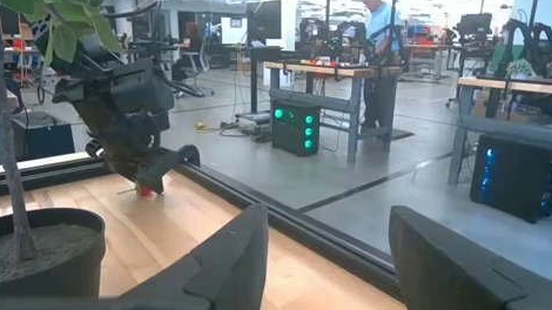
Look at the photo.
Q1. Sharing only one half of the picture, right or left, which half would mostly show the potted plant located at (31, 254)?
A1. left

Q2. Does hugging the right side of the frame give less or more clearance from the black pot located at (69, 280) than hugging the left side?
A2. more

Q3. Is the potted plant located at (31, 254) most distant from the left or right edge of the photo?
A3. right

